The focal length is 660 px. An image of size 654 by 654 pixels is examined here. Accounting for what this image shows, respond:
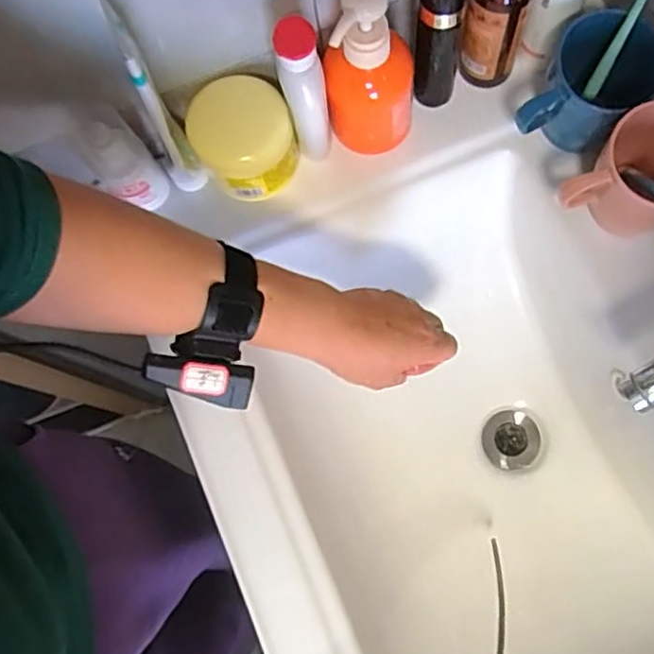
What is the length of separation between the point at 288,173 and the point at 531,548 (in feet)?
1.357

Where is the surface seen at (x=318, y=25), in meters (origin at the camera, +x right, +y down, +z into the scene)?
(-0.005, -0.236, 0.517)

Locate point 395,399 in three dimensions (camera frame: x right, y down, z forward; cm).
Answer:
(7.2, 7.4, 67.6)

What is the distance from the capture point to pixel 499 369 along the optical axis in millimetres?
660

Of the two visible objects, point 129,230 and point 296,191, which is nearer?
point 129,230

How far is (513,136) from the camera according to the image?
1.885 feet

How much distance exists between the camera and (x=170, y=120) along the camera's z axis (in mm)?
549

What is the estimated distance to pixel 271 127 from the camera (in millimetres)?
528

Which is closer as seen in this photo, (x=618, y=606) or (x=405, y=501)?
(x=618, y=606)

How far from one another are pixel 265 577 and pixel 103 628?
146 mm

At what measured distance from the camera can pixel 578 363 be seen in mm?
632

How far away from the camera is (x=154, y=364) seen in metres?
0.423

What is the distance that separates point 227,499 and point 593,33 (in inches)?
18.19

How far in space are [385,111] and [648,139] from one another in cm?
21.4

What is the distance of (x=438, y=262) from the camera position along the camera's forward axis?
652mm

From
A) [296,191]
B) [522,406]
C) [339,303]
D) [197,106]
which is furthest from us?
[522,406]

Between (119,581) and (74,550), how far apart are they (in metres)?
0.049

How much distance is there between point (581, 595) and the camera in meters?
0.577

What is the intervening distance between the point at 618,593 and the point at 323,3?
54.9cm

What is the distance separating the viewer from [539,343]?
64.7 cm

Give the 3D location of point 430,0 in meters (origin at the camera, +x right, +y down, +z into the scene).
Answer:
(0.075, -0.235, 0.469)

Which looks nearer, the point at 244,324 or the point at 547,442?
the point at 244,324

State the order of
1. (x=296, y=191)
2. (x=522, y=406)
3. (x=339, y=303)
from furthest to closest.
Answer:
(x=522, y=406) → (x=296, y=191) → (x=339, y=303)
